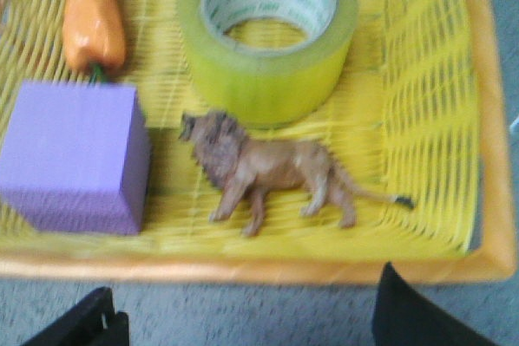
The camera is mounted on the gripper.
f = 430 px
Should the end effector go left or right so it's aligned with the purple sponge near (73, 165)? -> left
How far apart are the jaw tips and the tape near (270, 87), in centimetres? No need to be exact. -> roughly 17 centimetres
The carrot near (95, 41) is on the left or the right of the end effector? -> left
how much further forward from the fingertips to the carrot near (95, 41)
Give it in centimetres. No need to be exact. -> roughly 19 centimetres
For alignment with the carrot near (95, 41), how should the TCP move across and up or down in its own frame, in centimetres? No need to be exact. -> 10 centimetres left, 7 centimetres up
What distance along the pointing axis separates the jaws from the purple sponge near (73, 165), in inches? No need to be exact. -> roughly 4 inches
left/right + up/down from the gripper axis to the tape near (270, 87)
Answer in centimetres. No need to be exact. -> 1 centimetre right, 4 centimetres up
